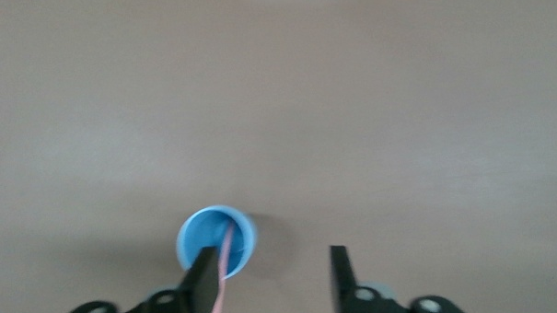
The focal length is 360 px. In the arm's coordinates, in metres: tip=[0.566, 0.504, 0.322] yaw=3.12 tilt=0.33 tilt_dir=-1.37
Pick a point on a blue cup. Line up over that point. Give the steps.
Blue cup: pixel (203, 230)
Going straight down, the gripper lands at: (306, 225)
Gap right in the picture ≈ -0.124 m
Gap up in the picture ≈ -0.002 m
Picture right, in the arm's axes = (cos(yaw), sin(yaw)) = (cos(3.12), sin(3.12)) = (-1.000, 0.022)
Picture up, in the arm's axes = (-sin(yaw), cos(yaw)) = (-0.022, -1.000)
Move = gap right · picture right + gap up · picture up = -0.124 · (-1.000, 0.022) + (-0.002) · (-0.022, -1.000) = (0.124, -0.001) m
Target = tip + move = (0.566, 0.504) + (0.124, -0.001) = (0.690, 0.503) m
Length of the move = √(0.124² + (-0.001)²) = 0.124 m
Already lined up (within 0.02 m)? 0.124 ≥ 0.02, so no
